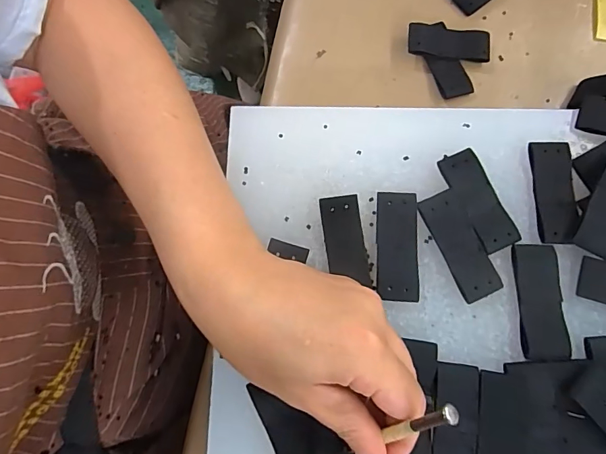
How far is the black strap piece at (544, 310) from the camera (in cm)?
25.0
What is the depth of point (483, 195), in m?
0.262
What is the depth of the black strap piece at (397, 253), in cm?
25.7
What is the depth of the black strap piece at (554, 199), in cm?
26.9
